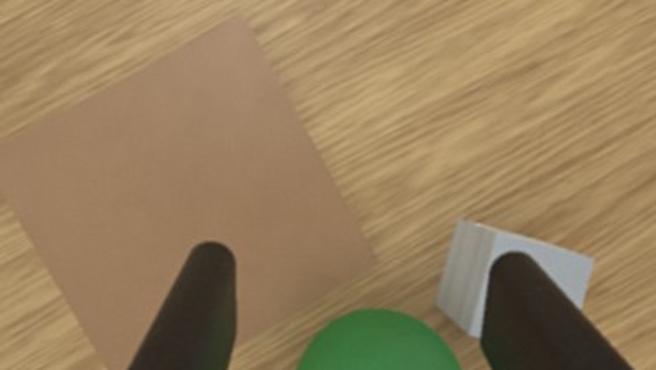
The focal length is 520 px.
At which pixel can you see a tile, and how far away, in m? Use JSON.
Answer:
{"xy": [180, 189], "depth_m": 0.185}

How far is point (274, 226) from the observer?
190 millimetres

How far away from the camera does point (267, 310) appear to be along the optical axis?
192 mm

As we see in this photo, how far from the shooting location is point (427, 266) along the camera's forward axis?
0.656ft

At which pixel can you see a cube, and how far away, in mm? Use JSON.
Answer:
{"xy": [477, 258], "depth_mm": 176}

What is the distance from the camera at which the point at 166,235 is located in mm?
185

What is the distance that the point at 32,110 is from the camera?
17.9 centimetres

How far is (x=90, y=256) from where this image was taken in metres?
0.183

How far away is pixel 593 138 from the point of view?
0.204 meters
